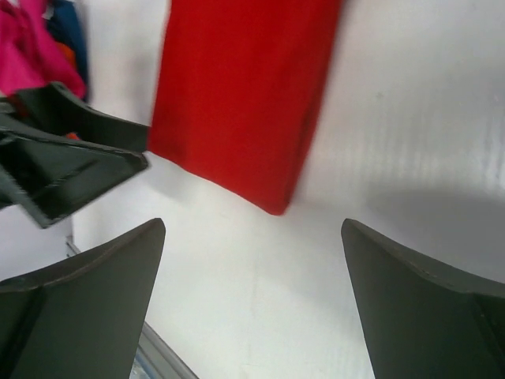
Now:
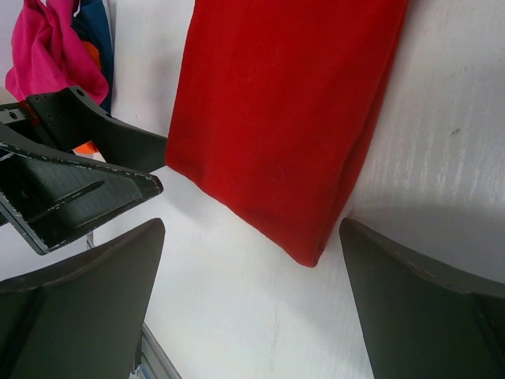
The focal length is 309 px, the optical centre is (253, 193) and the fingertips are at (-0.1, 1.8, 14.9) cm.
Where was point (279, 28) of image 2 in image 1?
[245, 24]
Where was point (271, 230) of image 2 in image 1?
[245, 191]
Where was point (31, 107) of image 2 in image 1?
[21, 100]
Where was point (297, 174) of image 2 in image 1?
[265, 142]
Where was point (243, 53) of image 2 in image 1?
[215, 45]
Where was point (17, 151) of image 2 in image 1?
[19, 134]
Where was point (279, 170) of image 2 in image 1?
[250, 141]
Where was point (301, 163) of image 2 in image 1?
[267, 133]
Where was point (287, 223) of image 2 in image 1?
[258, 183]
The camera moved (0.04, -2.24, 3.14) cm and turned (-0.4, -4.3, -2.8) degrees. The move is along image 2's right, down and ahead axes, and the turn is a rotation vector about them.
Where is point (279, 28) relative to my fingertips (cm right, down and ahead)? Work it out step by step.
In image 1: (245, 24)
Lens distortion: small
Corrected for the turn = (245, 24) rotated by (0.4, 4.3, 2.8) degrees = (277, 21)
Parallax in y = 21 − 28 = -7 px, too small to triangulate
Depth ≈ 16.1 cm
Right of the camera = (x − centre x) × depth ÷ focal length = (279 − 253) × 16.1 ÷ 309 = 1.4 cm
Down from the camera = (y − centre y) × depth ÷ focal length = (28 − 193) × 16.1 ÷ 309 = -8.6 cm
From the fingertips = (right, down, depth) − fingertips = (1.4, -8.6, 16.1) − (-0.1, 1.8, 14.9) = (1.5, -10.4, 1.2) cm
Is that point where the fingertips would close? no
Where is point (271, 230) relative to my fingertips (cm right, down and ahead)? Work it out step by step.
In image 1: (245, 191)
Lens distortion: small
Corrected for the turn = (245, 191) rotated by (0.4, 4.3, 2.8) degrees = (268, 189)
Parallax in y = 189 − 230 = -41 px
Pixels from centre = 189 − 193 = -4 px
Depth = (focal length × move down − pixels from centre × move ahead) ÷ parallax = (309 × (-2.24) − (-4) × 3.14) ÷ (-41) = (-692.16 − (-12.56)) ÷ (-41) = -679.6 ÷ (-41) = 16.6 cm
Right of the camera = (x − centre x) × depth ÷ focal length = (271 − 253) × 16.6 ÷ 309 = 1.0 cm
Down from the camera = (y − centre y) × depth ÷ focal length = (230 − 193) × 16.6 ÷ 309 = 2.0 cm
From the fingertips = (right, down, depth) − fingertips = (1.0, 2.0, 16.6) − (-0.1, 1.8, 14.9) = (1.1, 0.2, 1.7) cm
Is that point where the fingertips would close? maybe
